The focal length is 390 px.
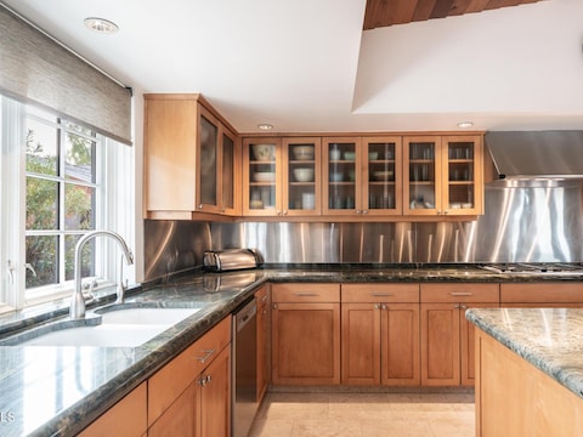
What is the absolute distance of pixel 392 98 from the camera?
2611 mm

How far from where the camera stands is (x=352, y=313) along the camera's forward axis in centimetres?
288

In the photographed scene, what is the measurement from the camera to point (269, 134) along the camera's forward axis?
334cm

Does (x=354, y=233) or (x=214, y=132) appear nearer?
(x=214, y=132)

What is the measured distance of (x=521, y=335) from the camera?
1228 mm

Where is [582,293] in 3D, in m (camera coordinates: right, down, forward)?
(2.10, 0.54, 2.66)

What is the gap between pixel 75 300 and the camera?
5.55 feet

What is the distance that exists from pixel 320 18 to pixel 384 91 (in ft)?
3.80

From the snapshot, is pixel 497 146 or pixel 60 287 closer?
pixel 60 287

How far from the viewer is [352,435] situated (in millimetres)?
2344

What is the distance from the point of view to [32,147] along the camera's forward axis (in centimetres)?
186

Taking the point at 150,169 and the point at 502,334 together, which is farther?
the point at 150,169

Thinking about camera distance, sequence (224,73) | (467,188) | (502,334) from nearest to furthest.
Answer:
(502,334) < (224,73) < (467,188)

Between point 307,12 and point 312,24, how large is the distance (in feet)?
0.28

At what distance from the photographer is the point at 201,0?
4.87 feet

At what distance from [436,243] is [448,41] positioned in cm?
167

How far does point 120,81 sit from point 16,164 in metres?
0.80

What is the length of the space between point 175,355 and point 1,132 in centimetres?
113

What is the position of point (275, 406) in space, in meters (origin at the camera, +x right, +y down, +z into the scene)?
(-0.11, 1.31, 2.77)

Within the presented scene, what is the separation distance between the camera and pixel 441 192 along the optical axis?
3125 millimetres

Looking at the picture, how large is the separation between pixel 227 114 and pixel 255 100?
40 cm

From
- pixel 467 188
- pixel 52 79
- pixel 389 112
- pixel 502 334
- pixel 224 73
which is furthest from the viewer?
pixel 467 188

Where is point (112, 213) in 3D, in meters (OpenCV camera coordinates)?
(-1.02, -0.03, 2.37)
